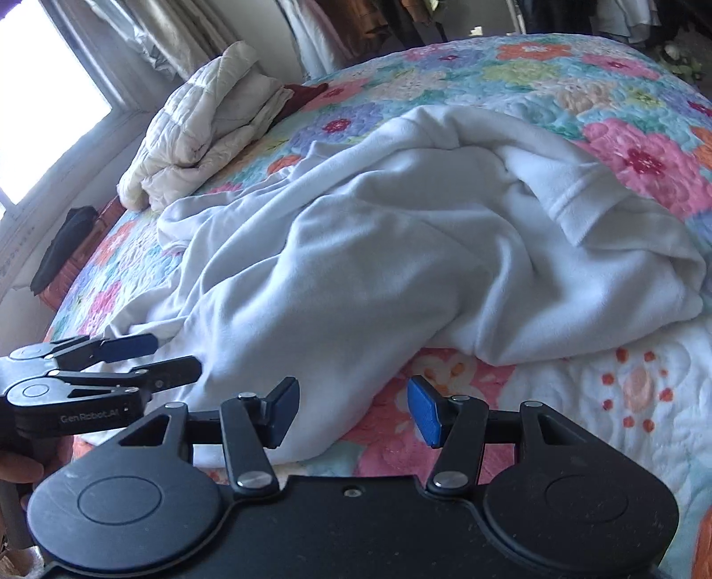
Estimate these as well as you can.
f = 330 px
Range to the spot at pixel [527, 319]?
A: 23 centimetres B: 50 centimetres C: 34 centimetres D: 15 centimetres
D
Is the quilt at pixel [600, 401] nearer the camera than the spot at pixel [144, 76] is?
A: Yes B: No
A
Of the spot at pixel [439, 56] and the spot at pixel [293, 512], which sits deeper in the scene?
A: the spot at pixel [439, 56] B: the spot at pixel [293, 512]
A
